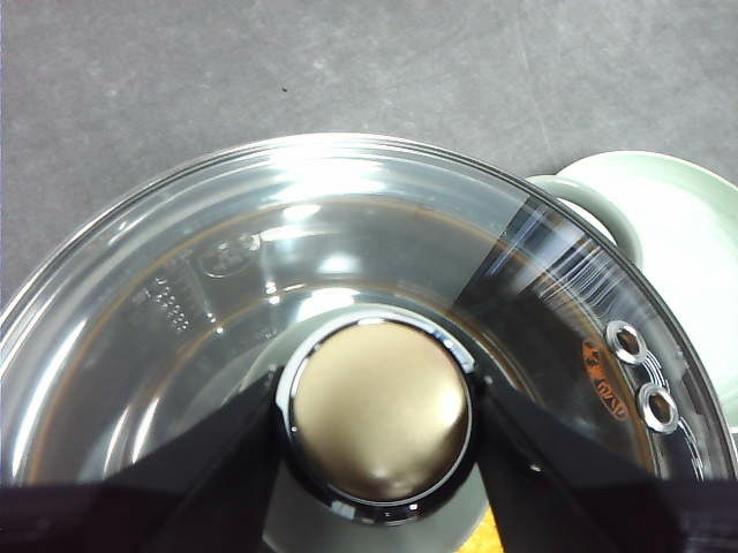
In camera coordinates, point <603, 258> has a depth of 7 in.
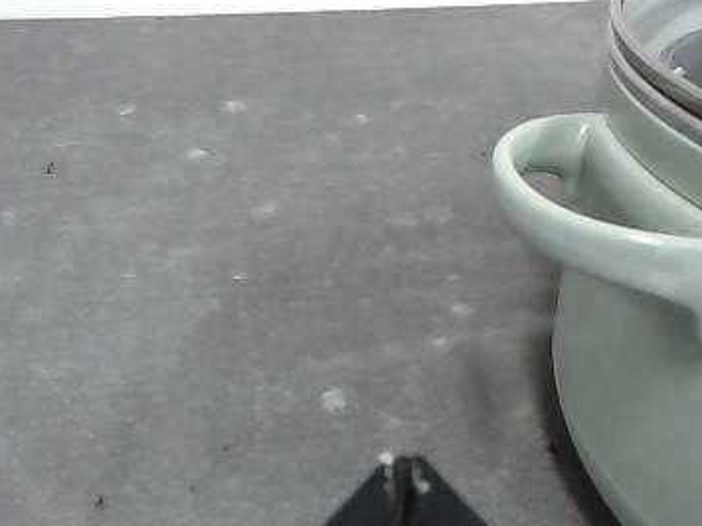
In camera coordinates, point <329, 345> has a depth of 14 in.
